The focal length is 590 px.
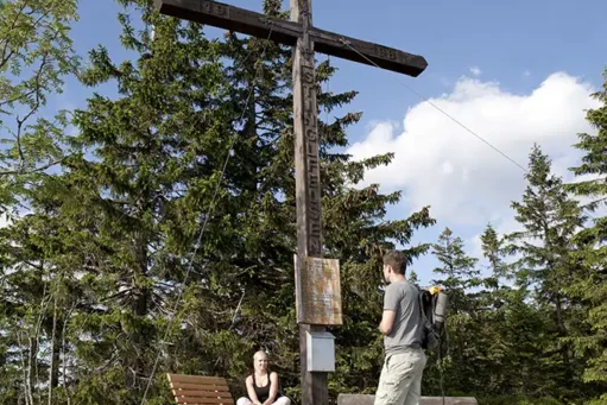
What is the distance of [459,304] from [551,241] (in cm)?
795

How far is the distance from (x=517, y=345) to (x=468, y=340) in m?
3.35

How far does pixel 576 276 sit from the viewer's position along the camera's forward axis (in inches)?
785

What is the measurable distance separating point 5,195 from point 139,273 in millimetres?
4270

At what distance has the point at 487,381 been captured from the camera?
67.7 ft

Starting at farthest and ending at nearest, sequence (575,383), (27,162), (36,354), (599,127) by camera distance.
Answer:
(575,383)
(599,127)
(36,354)
(27,162)

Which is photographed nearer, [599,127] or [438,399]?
[438,399]

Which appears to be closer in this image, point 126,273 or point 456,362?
point 126,273

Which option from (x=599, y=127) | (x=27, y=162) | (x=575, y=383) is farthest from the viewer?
(x=575, y=383)

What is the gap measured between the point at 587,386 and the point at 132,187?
55.4 feet

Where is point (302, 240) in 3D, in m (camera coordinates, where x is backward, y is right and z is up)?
(-5.82, -0.01, -0.38)

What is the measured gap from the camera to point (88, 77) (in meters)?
12.9

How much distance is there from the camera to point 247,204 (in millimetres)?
12354

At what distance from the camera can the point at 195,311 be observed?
429 inches

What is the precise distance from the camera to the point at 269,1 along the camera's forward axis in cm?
1526

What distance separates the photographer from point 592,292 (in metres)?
15.5

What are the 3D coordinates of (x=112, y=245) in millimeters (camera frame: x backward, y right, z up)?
(-11254, -3654, -817)

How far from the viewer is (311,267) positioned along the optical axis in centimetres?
567

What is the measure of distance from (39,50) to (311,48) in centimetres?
365

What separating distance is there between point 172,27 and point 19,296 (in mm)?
6441

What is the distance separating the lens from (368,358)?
10718 millimetres

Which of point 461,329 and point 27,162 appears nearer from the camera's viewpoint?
point 27,162

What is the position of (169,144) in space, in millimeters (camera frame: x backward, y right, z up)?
(-12734, -2895, 1254)
